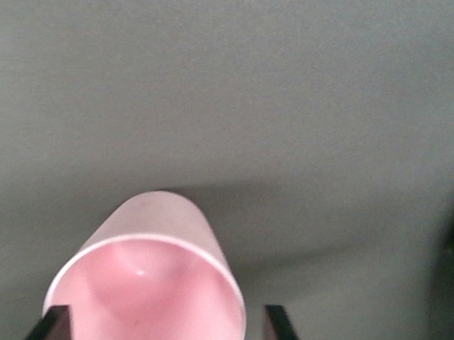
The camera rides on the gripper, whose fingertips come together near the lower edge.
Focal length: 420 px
forward reach from the jaw tips to the pink cup	2.8 inches
the pink cup L-R distance from jaws	left 0.3 inches
